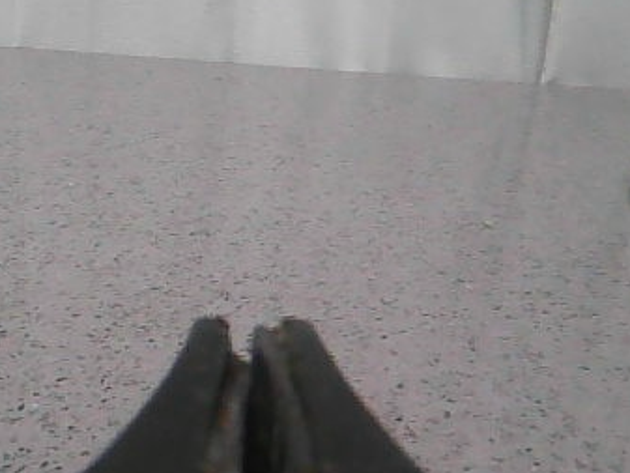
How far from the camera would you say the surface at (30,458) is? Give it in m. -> about 0.263 m
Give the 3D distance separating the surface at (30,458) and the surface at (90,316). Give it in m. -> about 0.086 m
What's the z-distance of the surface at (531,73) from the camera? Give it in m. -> about 0.773 m
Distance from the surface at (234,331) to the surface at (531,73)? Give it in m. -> about 0.510 m
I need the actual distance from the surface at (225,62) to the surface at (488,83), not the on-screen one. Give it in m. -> about 0.220 m
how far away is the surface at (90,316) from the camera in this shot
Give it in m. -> about 0.342 m
